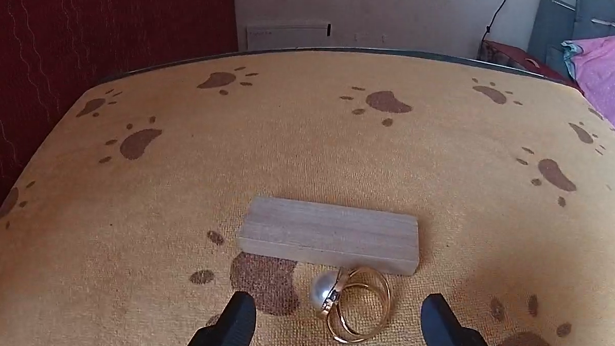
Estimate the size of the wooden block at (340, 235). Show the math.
Physical size ≈ 8.9 cm
Edge pixels: (243, 223), (417, 246)
Apparent size = √((417 - 243)² + (246 - 223)²) = 176 px
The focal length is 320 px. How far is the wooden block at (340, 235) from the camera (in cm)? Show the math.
Distance from the camera = focal length × physical size / apparent size = 320 × 8.9 / 176 = 16.2 cm
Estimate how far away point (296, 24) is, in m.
1.29
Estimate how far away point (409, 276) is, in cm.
15.9
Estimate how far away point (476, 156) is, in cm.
23.0
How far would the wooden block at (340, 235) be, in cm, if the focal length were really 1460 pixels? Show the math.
Distance from the camera = focal length × physical size / apparent size = 1460 × 8.9 / 176 = 73.8 cm
